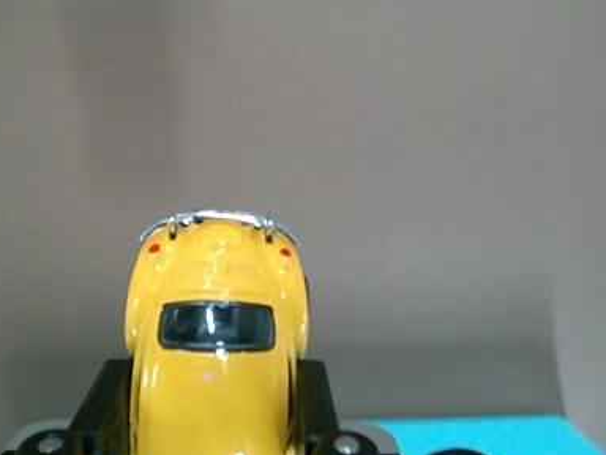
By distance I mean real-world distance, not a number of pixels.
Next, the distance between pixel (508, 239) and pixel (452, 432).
The distance is about 0.11 m.
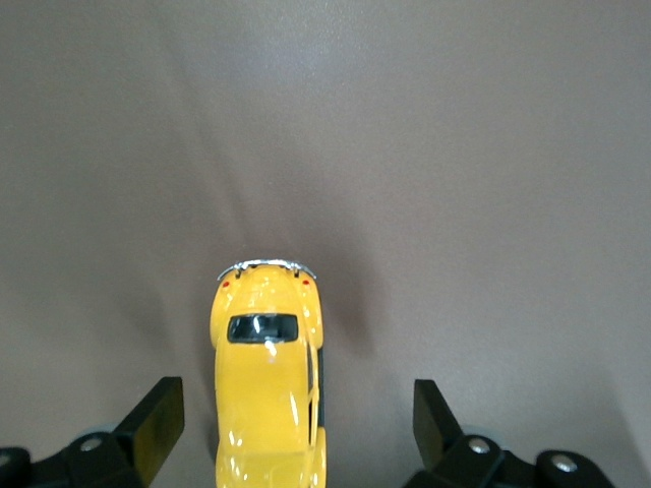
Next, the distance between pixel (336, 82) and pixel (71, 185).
The distance is about 0.12 m.
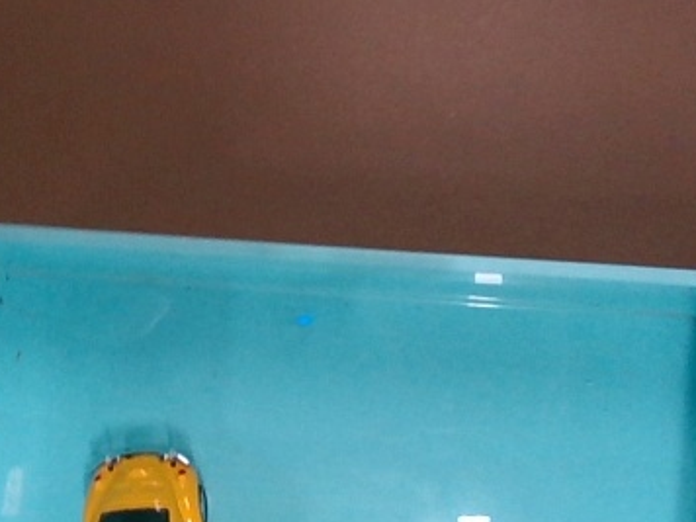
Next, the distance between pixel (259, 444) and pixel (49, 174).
The distance is about 0.14 m.
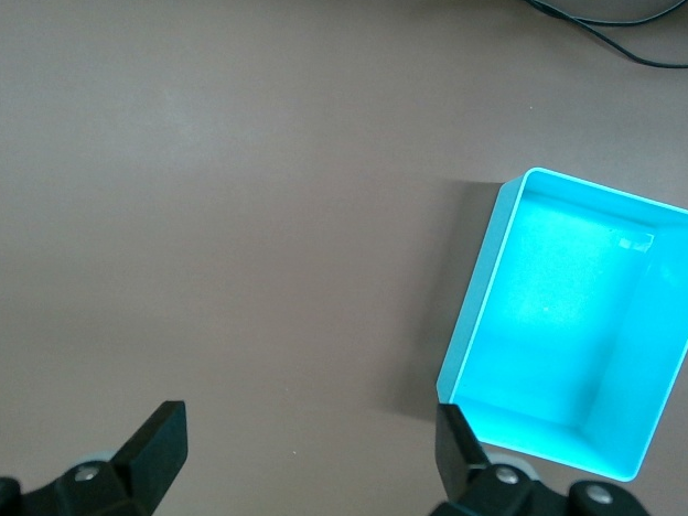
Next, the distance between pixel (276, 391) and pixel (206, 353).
The distance is about 0.11 m.
